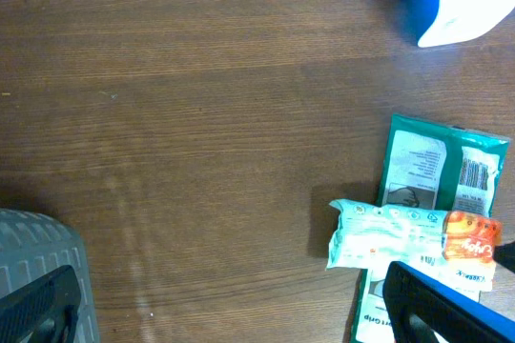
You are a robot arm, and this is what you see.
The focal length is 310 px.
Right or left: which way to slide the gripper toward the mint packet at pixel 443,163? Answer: Should be right.
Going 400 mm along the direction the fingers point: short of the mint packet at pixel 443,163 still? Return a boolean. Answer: false
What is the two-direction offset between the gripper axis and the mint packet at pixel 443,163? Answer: The gripper should go 244 mm to the right and 75 mm down.
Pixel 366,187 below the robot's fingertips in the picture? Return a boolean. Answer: False.
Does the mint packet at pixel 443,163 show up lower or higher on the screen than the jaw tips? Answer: The mint packet at pixel 443,163 is higher in the photo.
